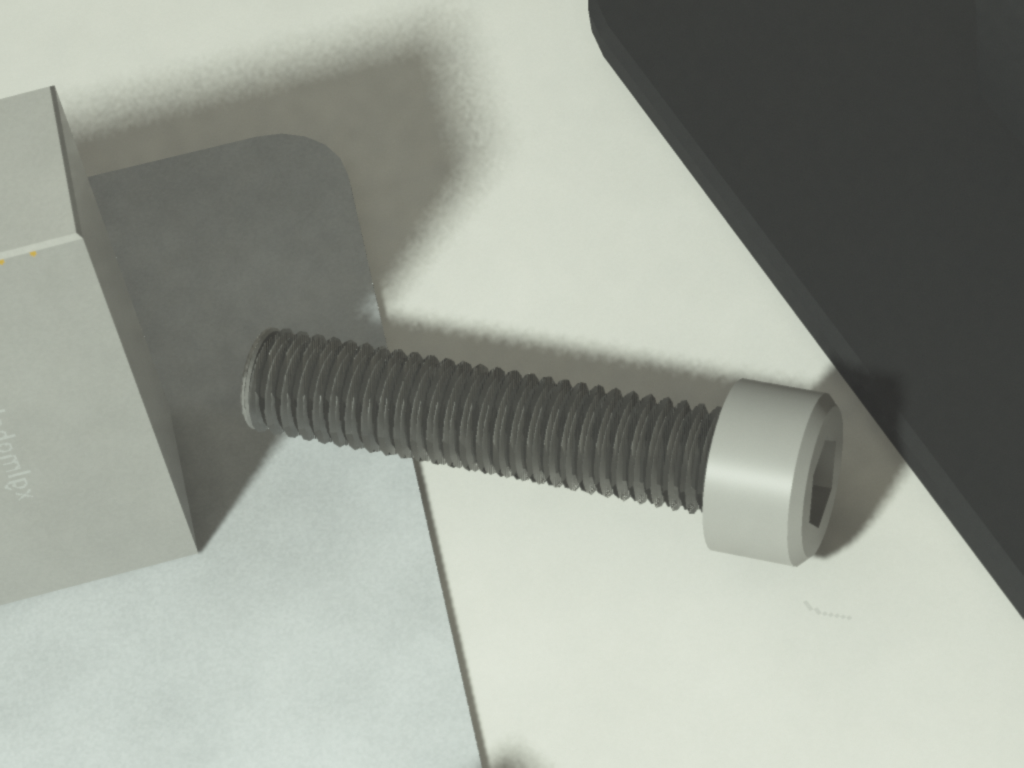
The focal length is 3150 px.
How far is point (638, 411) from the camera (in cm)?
55.4
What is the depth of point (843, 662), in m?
0.547
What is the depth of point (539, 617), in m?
0.562
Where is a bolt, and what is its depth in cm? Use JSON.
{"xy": [568, 435], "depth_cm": 55.7}
